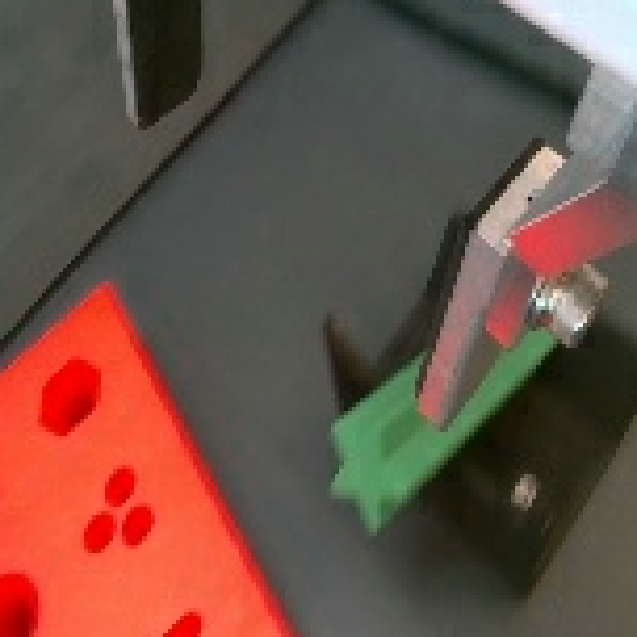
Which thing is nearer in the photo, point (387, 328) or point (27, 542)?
point (27, 542)

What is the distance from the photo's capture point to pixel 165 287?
0.441 meters

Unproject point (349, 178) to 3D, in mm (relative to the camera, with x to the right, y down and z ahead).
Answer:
(20, -72, 456)

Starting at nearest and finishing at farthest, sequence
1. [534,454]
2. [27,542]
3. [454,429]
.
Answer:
[454,429] < [27,542] < [534,454]

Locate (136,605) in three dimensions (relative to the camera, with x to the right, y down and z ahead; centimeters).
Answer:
(-8.5, 10.1, 29.7)

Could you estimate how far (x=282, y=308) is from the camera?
0.418 meters

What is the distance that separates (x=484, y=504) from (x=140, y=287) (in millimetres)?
258

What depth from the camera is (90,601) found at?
0.301m

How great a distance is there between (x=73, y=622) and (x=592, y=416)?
270 millimetres

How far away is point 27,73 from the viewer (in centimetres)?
43.8

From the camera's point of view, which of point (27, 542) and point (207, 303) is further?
point (207, 303)

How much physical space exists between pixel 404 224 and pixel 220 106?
0.169 metres

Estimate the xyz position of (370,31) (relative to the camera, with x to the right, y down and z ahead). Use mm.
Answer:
(39, -165, 516)

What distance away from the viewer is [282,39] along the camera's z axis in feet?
1.735

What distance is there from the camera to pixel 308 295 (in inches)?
16.54

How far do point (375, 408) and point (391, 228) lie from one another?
18.1 centimetres

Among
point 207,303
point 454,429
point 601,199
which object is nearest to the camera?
point 601,199

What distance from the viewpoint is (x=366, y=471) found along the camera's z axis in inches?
9.88

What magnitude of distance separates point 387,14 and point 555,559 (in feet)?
1.088

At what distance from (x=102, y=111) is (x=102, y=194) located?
4.5 cm

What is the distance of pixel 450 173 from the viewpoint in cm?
44.4

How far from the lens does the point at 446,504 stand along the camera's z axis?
1.073 ft

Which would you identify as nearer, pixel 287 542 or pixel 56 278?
pixel 287 542
